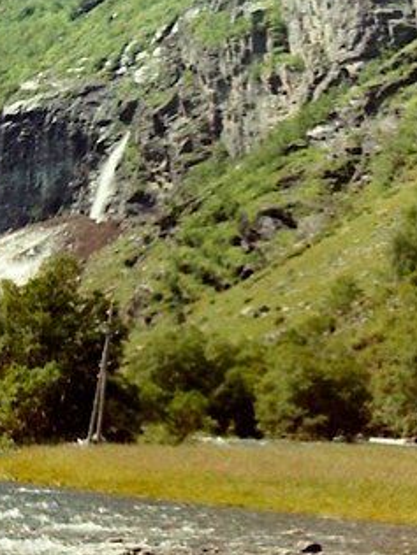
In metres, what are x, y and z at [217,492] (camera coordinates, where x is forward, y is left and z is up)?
(51.44, -0.36, -9.29)

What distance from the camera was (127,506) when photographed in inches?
1885

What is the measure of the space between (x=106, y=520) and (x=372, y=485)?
48.7 ft

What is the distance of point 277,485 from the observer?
53139 millimetres

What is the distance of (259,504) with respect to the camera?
4814cm

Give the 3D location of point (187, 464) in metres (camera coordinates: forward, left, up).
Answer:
(64.89, 1.15, -10.16)

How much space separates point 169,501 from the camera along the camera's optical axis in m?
51.1

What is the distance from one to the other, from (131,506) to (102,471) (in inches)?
540

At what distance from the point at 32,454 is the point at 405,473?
26.5m

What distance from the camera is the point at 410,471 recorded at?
59708 mm

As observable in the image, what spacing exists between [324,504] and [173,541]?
42.8ft

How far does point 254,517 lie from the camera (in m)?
43.7

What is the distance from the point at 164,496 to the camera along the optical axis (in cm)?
5310

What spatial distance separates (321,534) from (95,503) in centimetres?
1388

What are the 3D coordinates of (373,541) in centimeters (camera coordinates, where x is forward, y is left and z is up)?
(3617, -504, -809)

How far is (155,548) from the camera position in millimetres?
33431

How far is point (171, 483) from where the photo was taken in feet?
181
